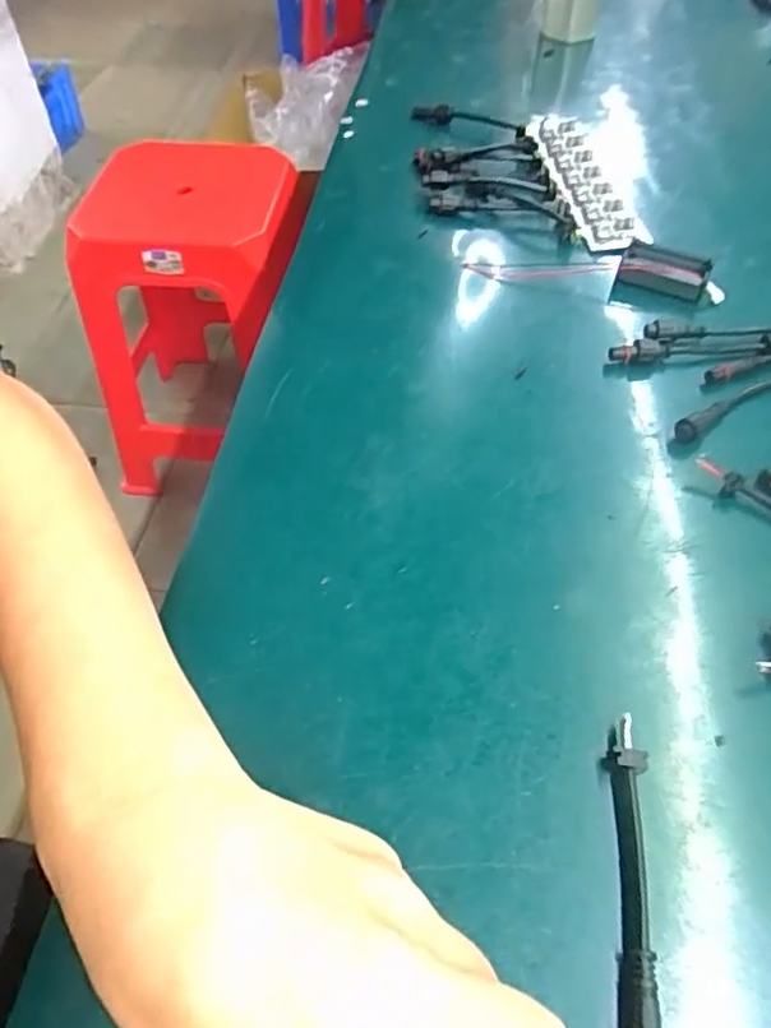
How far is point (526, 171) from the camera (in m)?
0.510
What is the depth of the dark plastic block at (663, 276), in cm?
43.6
